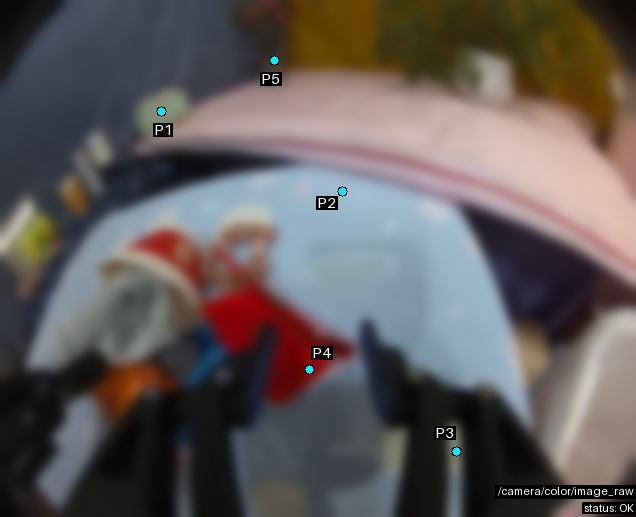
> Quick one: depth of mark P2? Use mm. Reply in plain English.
Along the camera's viewing axis, mark P2 is 254 mm out.
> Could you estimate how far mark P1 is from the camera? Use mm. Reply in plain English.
In this image, the depth of mark P1 is roughly 530 mm.
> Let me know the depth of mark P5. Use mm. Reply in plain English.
Along the camera's viewing axis, mark P5 is 685 mm out.
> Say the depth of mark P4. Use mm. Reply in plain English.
The z-distance from the camera to mark P4 is 139 mm.
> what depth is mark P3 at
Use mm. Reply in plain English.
Relative to the camera, mark P3 sits at a depth of 93 mm.
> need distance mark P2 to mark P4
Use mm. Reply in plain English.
Mark P4 lies at a distance from mark P2 of about 186 mm.
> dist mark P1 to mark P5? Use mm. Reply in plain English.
distance from mark P1 to mark P5 is roughly 472 mm
